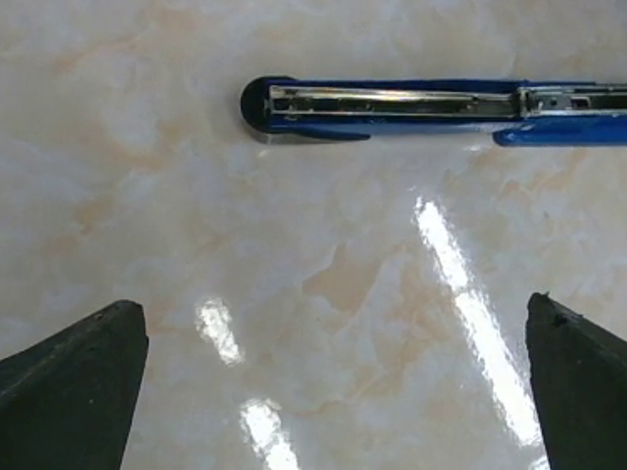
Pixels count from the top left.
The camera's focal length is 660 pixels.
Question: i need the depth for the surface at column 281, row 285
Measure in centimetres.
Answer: 31.8

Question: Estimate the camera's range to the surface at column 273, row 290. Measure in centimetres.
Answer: 31.7

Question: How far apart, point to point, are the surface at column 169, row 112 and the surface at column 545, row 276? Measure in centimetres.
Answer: 21.3

